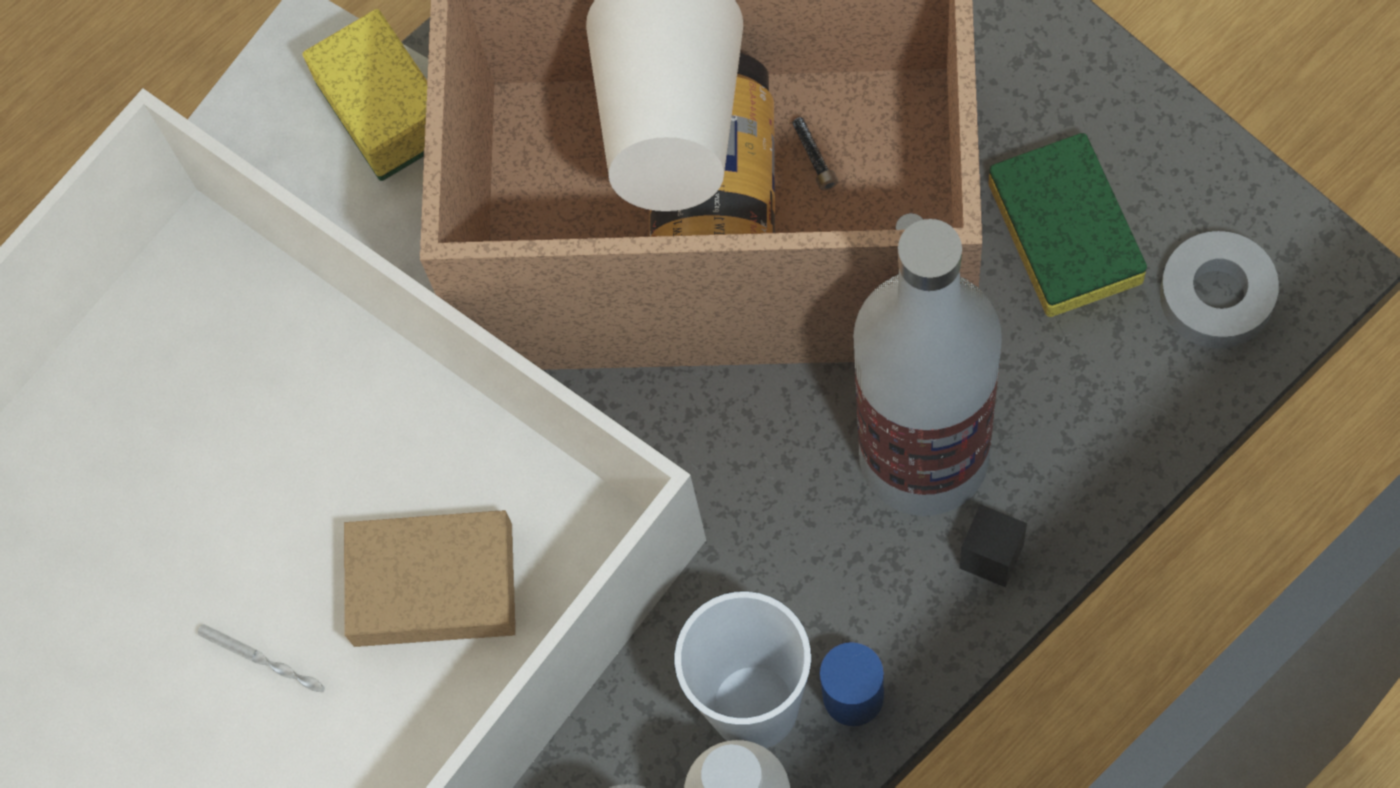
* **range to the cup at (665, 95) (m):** 1.4
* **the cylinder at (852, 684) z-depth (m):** 1.4
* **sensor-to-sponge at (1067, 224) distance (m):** 1.5
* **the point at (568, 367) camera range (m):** 1.5
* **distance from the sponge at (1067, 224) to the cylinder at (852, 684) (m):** 0.3
